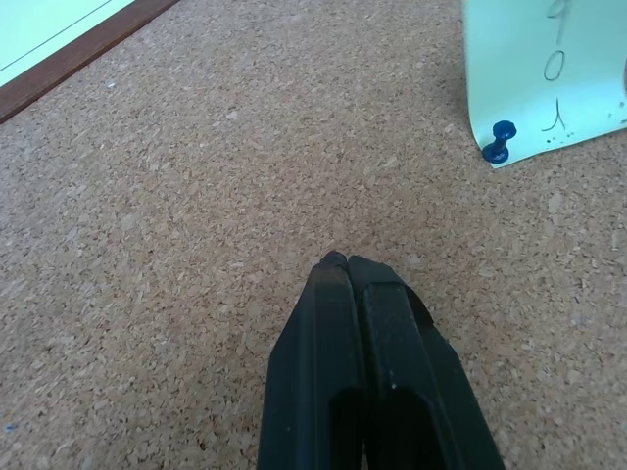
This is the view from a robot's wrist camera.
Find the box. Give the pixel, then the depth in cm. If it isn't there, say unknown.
unknown
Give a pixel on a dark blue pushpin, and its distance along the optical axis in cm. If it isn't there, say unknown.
column 500, row 147, 12.0 cm
